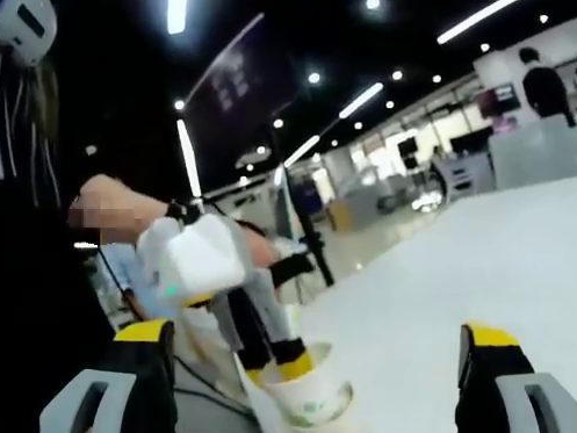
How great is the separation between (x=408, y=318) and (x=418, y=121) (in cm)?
547.4

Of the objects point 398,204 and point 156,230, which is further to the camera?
point 398,204

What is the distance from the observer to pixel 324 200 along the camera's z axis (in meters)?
5.353

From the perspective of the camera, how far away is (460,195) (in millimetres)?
1980

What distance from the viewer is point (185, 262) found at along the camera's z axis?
0.169 metres

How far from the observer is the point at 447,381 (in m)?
0.204

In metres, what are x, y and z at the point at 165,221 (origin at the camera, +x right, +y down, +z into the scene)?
(-0.103, 0.004, 0.188)

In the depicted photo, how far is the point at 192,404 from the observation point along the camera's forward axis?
9.49 inches

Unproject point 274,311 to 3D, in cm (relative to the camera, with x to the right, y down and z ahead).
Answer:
(-1.3, 7.9, 19.5)

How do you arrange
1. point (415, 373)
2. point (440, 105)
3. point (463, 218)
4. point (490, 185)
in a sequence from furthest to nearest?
point (440, 105)
point (490, 185)
point (463, 218)
point (415, 373)

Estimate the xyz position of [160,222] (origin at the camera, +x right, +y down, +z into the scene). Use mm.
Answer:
(-106, 5, 185)

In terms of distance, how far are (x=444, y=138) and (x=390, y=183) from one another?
5.343 ft

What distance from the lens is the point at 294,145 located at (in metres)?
5.450

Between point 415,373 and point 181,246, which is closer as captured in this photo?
point 181,246

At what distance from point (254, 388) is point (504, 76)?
17.354ft

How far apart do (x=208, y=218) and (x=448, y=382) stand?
1.069ft

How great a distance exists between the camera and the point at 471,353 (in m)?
0.060

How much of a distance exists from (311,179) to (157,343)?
5418 millimetres

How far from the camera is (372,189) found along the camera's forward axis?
5001 millimetres

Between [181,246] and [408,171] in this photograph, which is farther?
[408,171]

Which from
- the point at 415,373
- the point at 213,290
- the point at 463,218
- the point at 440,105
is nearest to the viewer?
the point at 213,290

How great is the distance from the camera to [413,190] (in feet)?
15.516

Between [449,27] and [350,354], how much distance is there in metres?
4.199
